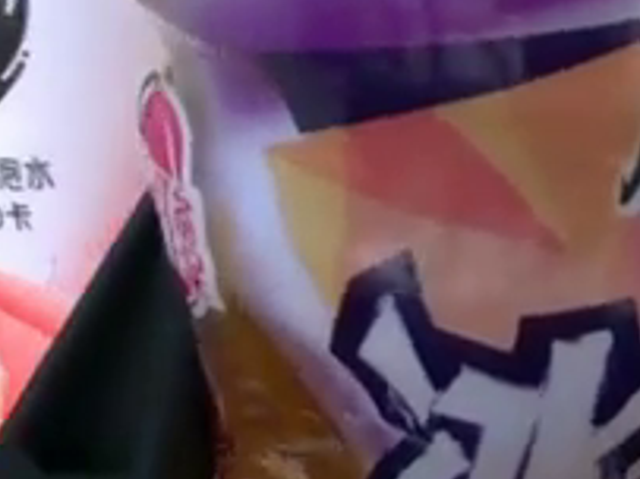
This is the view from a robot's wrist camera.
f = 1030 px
From the lens, the point at [93, 159] is about thirteen centimetres away.
In camera coordinates, the point at [74, 39] has a depth of thirteen centimetres.
The distance of the point at [23, 137] from the point at [93, 159] is about one centimetre.
The point at [23, 137] lies at roughly thirteen centimetres from the camera.
The z-distance from the camera to the point at [33, 48] is thirteen centimetres.
